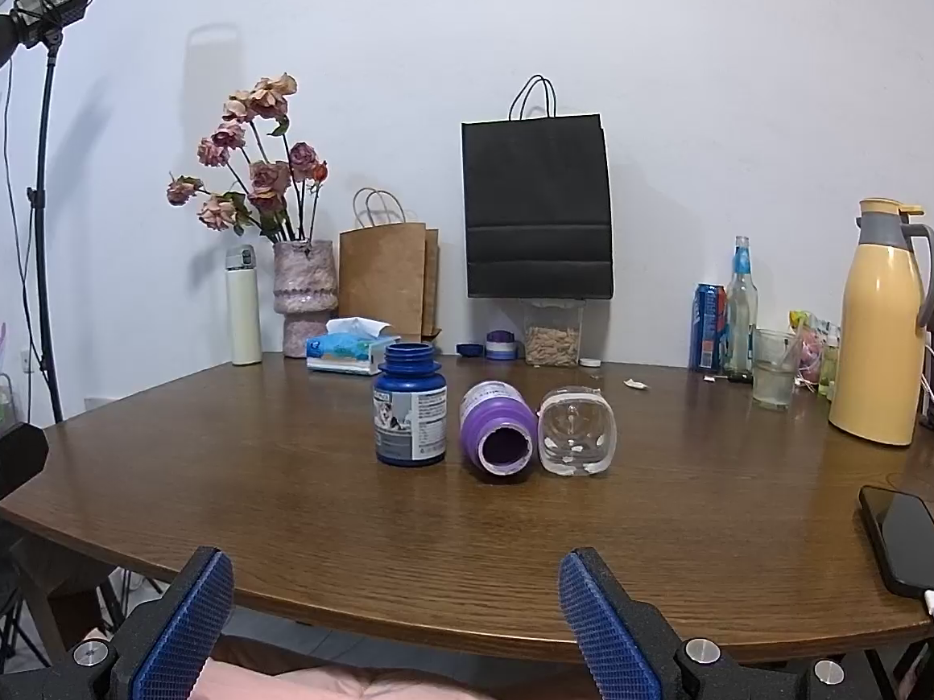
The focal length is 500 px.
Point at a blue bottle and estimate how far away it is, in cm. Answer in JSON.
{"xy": [410, 390], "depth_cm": 40.2}
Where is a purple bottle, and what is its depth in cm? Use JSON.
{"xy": [499, 426], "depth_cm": 36.0}
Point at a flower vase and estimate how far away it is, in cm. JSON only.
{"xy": [303, 263], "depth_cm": 91.4}
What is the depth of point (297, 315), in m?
0.95
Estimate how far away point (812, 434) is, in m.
0.44
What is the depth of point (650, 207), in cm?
78.7
